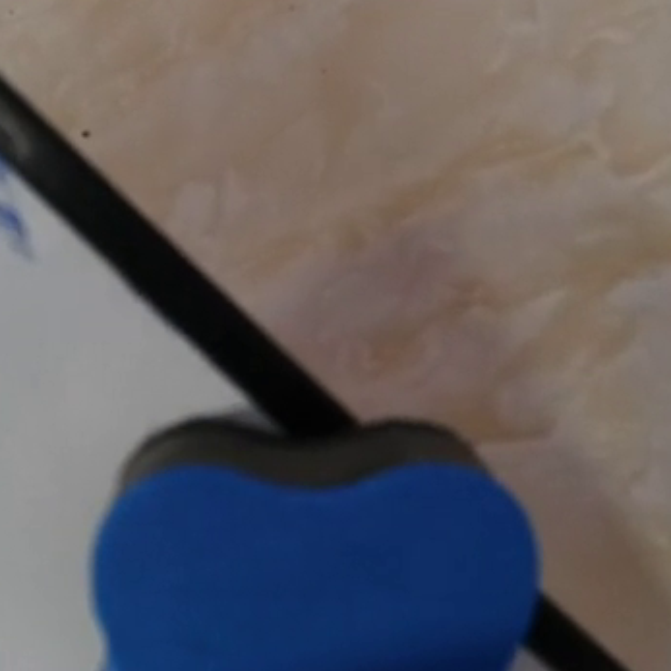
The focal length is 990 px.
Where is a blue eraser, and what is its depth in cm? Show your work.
Position in the image: (316, 569)
Edges: (95, 549), (536, 549)
Span in the image = 536 - 95 = 441 px
Actual span ~ 3.9 cm
Depth = focal length * actual span / span in the image = 990 * 3.9 / 441 = 8.8 cm
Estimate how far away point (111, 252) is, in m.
0.10
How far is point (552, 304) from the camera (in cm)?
18.0
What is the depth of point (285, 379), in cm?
9.9
